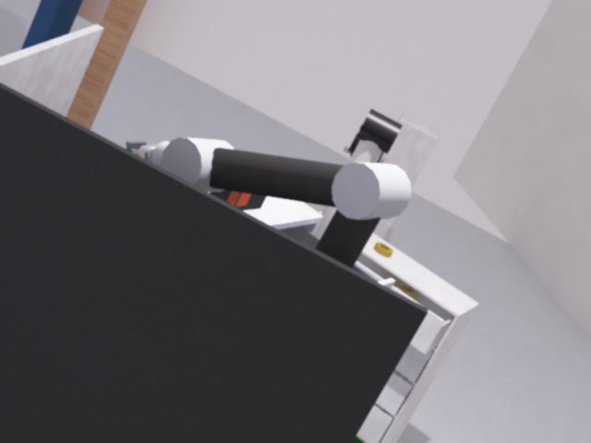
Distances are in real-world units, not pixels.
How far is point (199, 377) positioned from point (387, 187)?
0.461 metres

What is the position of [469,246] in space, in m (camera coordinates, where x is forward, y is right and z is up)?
(6.615, 1.004, -0.147)

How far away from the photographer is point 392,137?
103.43 inches

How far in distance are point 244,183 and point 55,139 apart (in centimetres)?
33.7

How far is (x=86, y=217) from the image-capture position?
6.341ft

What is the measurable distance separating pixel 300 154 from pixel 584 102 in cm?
173.0

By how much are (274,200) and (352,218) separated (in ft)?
2.275

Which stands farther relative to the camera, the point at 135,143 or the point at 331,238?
the point at 135,143

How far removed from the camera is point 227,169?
202.9 centimetres

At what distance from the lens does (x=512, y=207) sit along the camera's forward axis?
7171mm

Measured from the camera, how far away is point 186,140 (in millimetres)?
2038

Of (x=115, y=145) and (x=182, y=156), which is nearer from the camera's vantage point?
(x=115, y=145)

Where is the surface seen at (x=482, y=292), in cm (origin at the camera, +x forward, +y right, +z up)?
(599.5, 97.8, -36.9)

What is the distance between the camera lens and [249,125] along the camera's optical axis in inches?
264.86

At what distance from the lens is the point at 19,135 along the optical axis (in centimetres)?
191.1

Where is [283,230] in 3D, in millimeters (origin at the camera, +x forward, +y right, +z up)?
(2641, -27, -20)

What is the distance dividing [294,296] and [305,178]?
212 mm

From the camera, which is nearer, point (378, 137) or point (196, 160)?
point (196, 160)

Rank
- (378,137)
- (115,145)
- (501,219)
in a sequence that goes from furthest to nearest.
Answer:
(501,219)
(378,137)
(115,145)

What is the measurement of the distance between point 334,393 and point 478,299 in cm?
401.1

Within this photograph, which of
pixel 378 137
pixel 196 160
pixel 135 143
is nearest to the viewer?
pixel 196 160

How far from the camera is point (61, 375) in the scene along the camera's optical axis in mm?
2024

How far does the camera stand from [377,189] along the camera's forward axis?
6.262 feet
